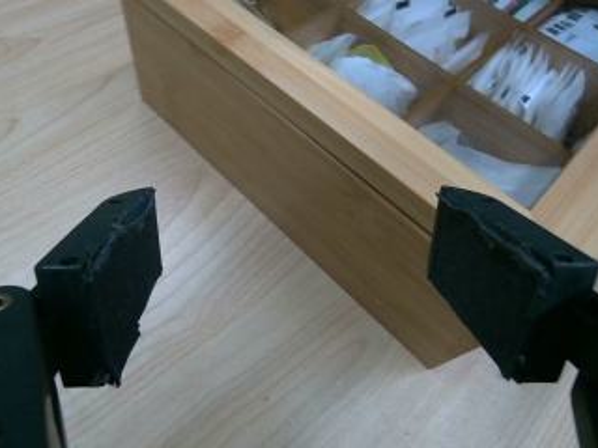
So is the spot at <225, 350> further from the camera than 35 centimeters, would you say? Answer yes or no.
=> no
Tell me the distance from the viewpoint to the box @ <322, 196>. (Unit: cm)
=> 17.3 centimeters
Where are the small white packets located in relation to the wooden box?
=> The small white packets are inside the compartments of the wooden box.
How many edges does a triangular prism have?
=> Nine edges.
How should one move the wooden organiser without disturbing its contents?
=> It should be kept level and lifted slowly with support on opposite sides, so that the contents do not spill.
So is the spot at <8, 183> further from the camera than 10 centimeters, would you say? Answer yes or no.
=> yes
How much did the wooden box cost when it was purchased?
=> The photo does not show the price of the wooden box, so I cannot tell.
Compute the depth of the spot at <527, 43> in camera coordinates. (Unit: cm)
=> 21.4 centimeters
